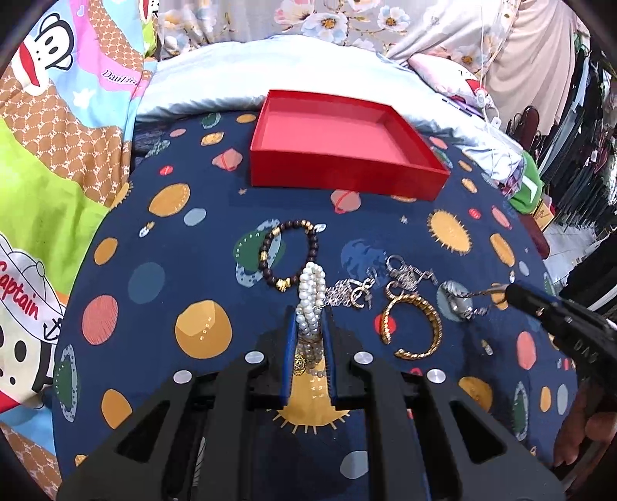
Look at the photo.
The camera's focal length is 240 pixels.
Is it the case that the watch at pixel 457,299 is closer to the camera than the pale blue pillow at pixel 270,73? Answer yes or no.
yes
At what distance from the camera does the navy planet-print cloth at pixel 154,216 appear, in cm?
21.8 cm, roughly.
What's the straight distance from the navy planet-print cloth at pixel 154,216 over to the open red box at pixel 343,143, in cm?
About 28.9 cm apart.
From this vantage point, how far off is the open red box at pixel 343,143, in cm?
Looks like 34.6 cm.
Q: distance between the watch at pixel 457,299 and the pale blue pillow at pixel 270,73, in cm?
60.3 cm
Distance of pixel 299,127 from the lens, in cm?
It's about 36.0 cm away.
In the actual world, pixel 337,145 is how far from pixel 340,178, in cm?
They're about 11.4 cm apart.
Tell me which of pixel 340,178 and pixel 337,145 is more distant from the lens.
Pixel 337,145 sits farther back.
